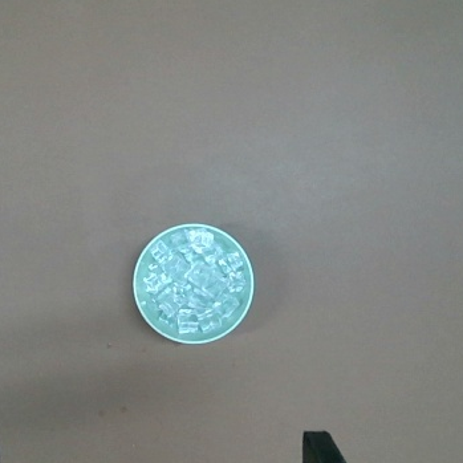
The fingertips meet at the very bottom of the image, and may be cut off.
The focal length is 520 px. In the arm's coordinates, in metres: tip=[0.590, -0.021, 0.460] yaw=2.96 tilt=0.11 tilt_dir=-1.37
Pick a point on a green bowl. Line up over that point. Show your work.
Green bowl: pixel (193, 279)
Going straight down, the gripper lands at: (189, 303)
Error right in the picture: about 0.004 m
Error up in the picture: about 0.028 m
Picture right, in the arm's axes = (cos(yaw), sin(yaw)) = (cos(2.96), sin(2.96)) = (-0.984, 0.181)
Picture up, in the arm's axes = (-sin(yaw), cos(yaw)) = (-0.181, -0.984)
Move = error right * picture right + error up * picture up = 0.004 * (-0.984, 0.181) + 0.028 * (-0.181, -0.984) = (-0.009, -0.027) m
New position = tip + move = (0.590, -0.021) + (-0.009, -0.027) = (0.581, -0.048) m
Distance to move = sqrt((-0.009)^2 + (-0.027)^2) = 0.028 m
Lined up already (within 0.02 m)? 0.028 >= 0.02, so no
